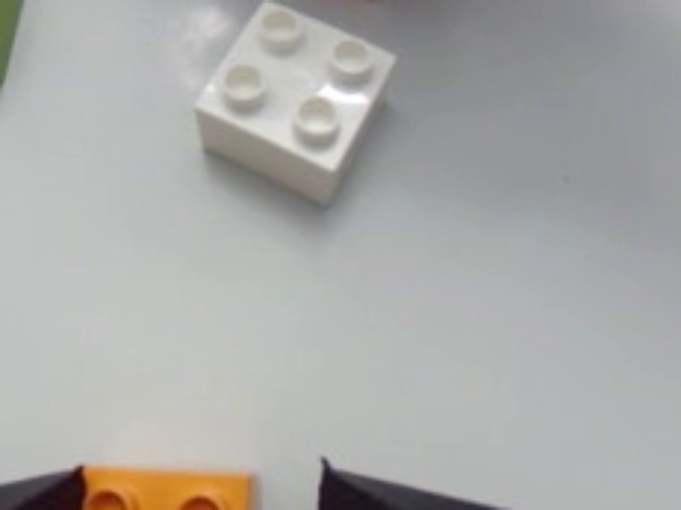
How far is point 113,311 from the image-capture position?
0.134 meters

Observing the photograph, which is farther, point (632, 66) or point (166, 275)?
point (632, 66)

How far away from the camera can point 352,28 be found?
0.527ft

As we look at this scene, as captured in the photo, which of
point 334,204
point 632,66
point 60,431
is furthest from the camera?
point 632,66

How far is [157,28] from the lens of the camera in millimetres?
156

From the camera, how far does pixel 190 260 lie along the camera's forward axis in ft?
0.456

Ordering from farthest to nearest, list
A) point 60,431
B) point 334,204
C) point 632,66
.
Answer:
point 632,66
point 334,204
point 60,431

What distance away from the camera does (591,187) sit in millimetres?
155

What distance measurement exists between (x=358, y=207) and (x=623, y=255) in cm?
6.5

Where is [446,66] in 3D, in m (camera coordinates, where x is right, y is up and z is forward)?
(0.027, 0.046, 0.160)

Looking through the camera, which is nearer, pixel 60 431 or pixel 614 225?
pixel 60 431

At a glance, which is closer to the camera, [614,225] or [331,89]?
[331,89]

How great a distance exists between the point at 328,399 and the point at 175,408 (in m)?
0.031

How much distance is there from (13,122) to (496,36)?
0.123 m

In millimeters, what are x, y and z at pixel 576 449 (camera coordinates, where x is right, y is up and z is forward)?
(53, -41, 137)

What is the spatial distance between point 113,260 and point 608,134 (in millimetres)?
124

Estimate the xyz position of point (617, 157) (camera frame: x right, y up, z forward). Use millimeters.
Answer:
(71, 25, 159)

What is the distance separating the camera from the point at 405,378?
0.137m

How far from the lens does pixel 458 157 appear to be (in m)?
0.153

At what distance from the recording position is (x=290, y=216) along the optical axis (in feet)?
0.474

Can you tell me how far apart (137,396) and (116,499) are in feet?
0.091

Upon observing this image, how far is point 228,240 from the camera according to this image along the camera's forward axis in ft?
0.464
